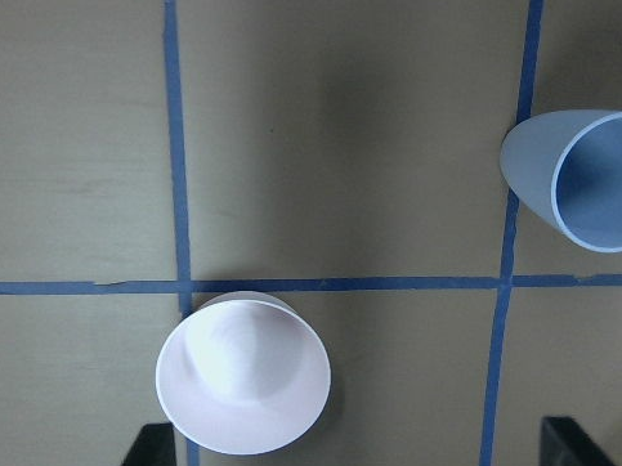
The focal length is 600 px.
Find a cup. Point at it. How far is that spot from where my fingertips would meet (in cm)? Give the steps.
Where the fingertips would meet: pixel (353, 432), depth ≈ 16.0 cm
Cup: pixel (603, 174), depth ≈ 39.1 cm
Ahead = object depth - fingertip depth = 39.1 - 16.0 = 23.1 cm
Right of the fingertips ≈ 18.2 cm
Down from the fingertips ≈ -8.7 cm
Straight-line distance = sqrt(ahead^2 + right^2 + down^2) = sqrt(23.1^2 + 18.2^2 + (-8.7)^2) = 30.7 cm
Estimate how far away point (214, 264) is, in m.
0.435
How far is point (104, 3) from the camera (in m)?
0.382
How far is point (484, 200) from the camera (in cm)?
43.6
